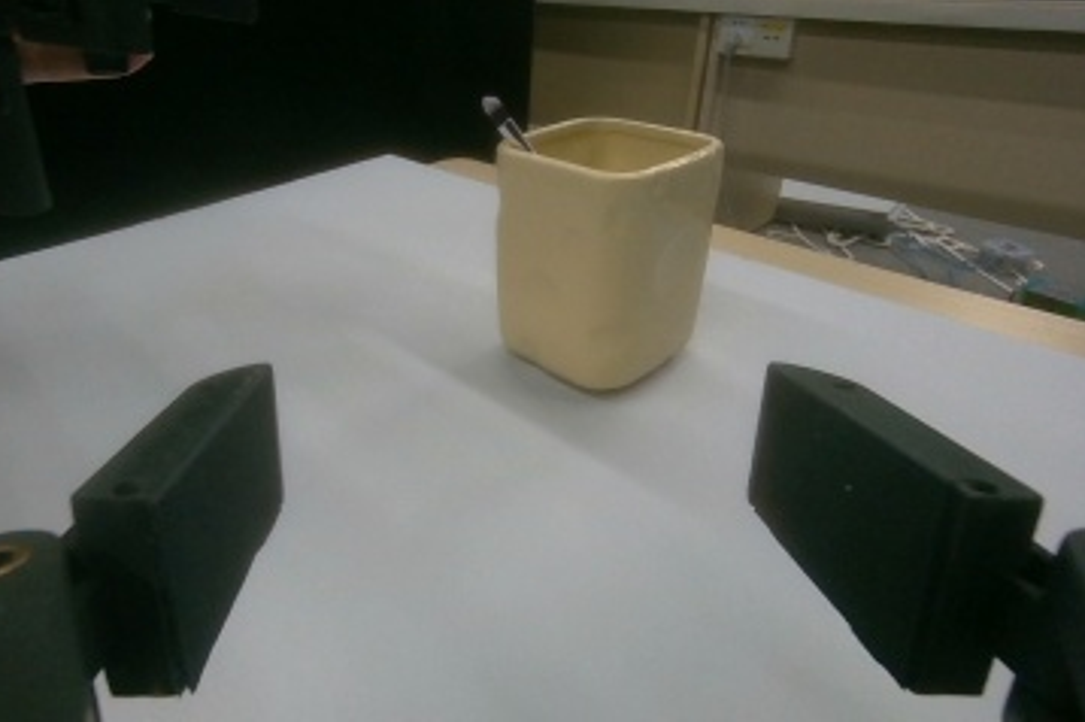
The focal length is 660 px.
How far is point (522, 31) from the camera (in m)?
1.331
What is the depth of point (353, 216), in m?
0.544
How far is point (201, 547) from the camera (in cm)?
7.4
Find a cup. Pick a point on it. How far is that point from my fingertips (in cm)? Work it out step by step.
Where the fingertips would meet: pixel (508, 396), depth ≈ 11.2 cm
Cup: pixel (607, 198), depth ≈ 26.7 cm
Forward = object depth − fingertip depth = 26.7 − 11.2 = 15.5 cm
Right of the fingertips ≈ 5.3 cm
Down from the fingertips ≈ -7.1 cm
Straight-line distance = √(forward² + right² + down²) = √(15.5² + 5.3² + (-7.1)²) = 17.9 cm
